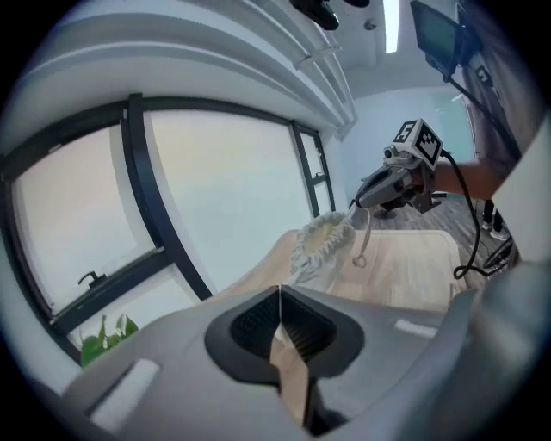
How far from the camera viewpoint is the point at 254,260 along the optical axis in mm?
1049

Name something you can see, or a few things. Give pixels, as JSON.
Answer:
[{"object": "puckered bag", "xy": [322, 243]}]

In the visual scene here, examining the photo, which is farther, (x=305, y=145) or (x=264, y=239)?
(x=305, y=145)

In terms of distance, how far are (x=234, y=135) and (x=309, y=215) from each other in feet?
4.41

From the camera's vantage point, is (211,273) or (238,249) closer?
(211,273)

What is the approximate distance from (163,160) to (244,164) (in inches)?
23.08

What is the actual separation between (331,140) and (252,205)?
204.4cm

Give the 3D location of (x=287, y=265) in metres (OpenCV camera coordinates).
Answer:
(0.040, 0.163, 0.477)

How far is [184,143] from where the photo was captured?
2.045 feet

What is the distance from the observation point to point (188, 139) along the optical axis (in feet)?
2.10

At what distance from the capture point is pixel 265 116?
1089 millimetres

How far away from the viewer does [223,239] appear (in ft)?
2.77

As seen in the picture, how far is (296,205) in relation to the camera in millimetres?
1542

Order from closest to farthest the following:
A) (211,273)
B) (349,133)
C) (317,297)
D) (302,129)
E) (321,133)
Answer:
1. (317,297)
2. (211,273)
3. (302,129)
4. (321,133)
5. (349,133)

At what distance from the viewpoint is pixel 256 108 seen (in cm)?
96.7

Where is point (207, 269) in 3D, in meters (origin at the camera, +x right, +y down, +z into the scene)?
(-0.447, 0.299, 0.752)

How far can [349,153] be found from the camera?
2451 millimetres

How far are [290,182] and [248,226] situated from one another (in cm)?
77.0
